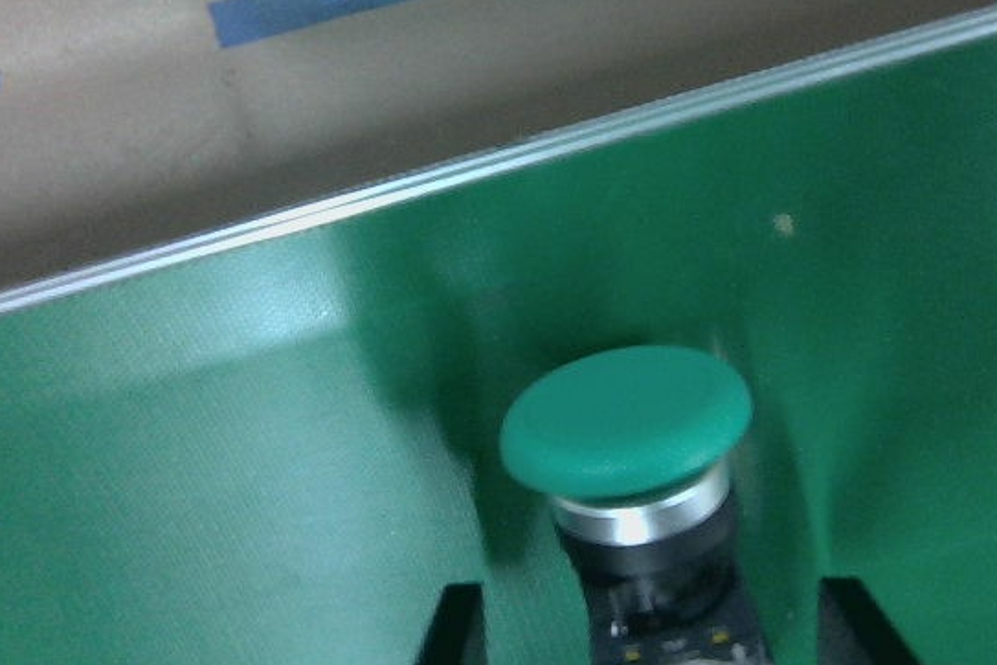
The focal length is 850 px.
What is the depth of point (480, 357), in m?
0.148
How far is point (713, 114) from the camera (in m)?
0.135
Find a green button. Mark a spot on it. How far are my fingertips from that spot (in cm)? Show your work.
Where the fingertips would meet: at (648, 623), depth ≈ 16.0 cm
Green button: at (625, 421), depth ≈ 14.6 cm
Ahead = object depth - fingertip depth = 14.6 - 16.0 = -1.4 cm
Right of the fingertips ≈ -0.5 cm
Down from the fingertips ≈ -4.0 cm
Distance = sqrt(ahead^2 + right^2 + down^2) = sqrt((-1.4)^2 + (-0.5)^2 + (-4.0)^2) = 4.3 cm
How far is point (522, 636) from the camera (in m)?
0.166
